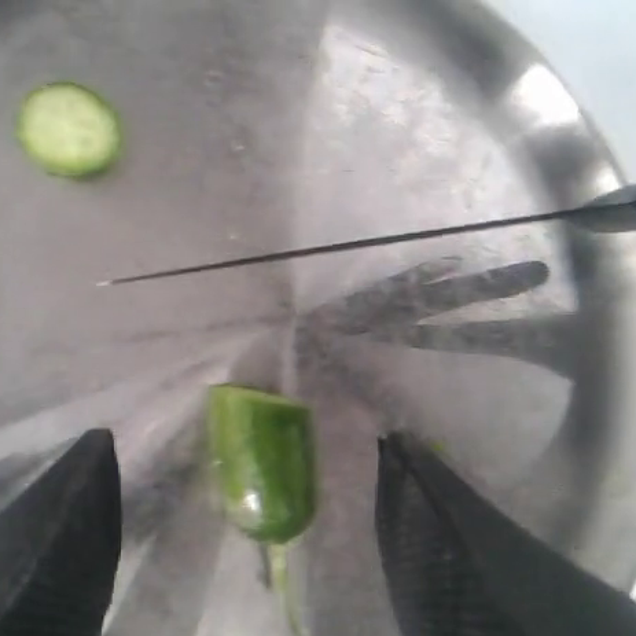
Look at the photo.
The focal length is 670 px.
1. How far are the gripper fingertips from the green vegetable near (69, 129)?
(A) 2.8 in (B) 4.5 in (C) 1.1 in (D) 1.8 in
(B)
